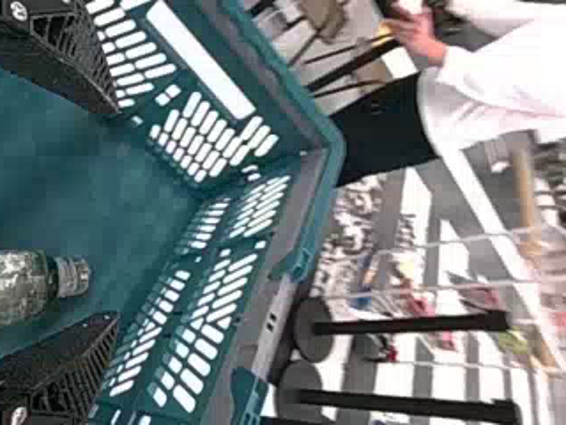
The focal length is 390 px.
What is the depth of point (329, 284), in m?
2.140
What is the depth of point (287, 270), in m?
0.314
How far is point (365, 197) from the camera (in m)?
2.666
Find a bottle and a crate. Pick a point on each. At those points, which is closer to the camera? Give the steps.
Bottle: pixel (7, 284), depth ≈ 31.3 cm
Crate: pixel (177, 190), depth ≈ 54.1 cm
Depths: 31.3 < 54.1
Answer: bottle
